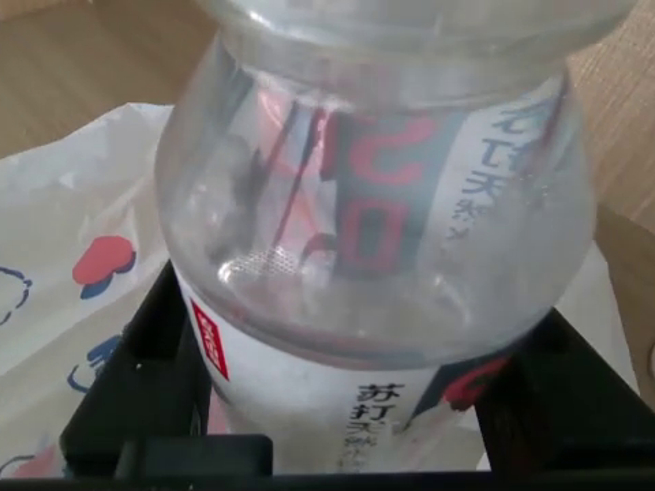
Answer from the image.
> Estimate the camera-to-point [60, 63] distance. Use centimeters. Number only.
38.0
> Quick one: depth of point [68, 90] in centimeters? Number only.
35.6
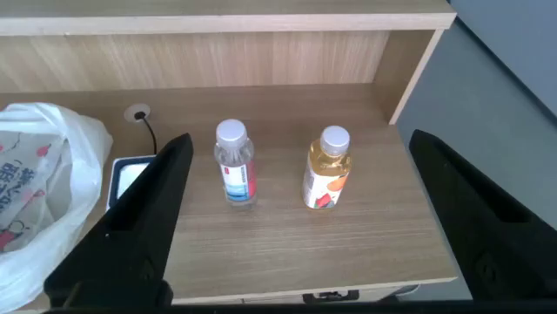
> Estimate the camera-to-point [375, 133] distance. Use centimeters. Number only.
63.9
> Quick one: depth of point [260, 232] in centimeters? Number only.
49.8
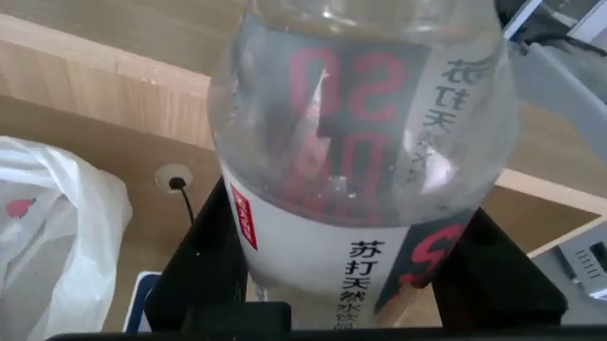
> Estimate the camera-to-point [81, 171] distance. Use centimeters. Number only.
35.0
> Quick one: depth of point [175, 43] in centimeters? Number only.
30.1
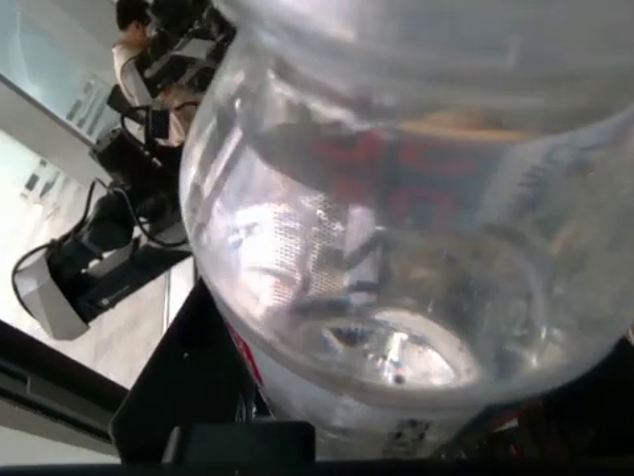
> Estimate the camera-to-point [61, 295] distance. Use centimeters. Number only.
73.4
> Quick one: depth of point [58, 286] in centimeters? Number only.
72.4
